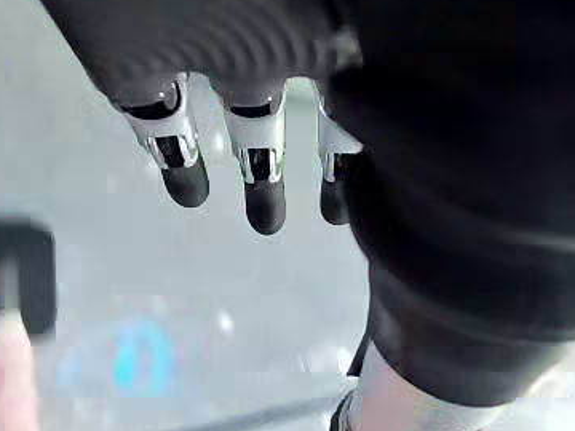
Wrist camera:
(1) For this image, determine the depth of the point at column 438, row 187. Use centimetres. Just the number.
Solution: 6.4
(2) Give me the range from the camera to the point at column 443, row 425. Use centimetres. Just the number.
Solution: 9.2
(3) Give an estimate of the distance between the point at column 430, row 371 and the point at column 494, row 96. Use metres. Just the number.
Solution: 0.048
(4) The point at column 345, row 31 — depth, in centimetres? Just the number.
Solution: 7.1
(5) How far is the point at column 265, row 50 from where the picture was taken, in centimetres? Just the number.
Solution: 8.1
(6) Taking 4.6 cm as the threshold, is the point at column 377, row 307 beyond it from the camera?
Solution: yes
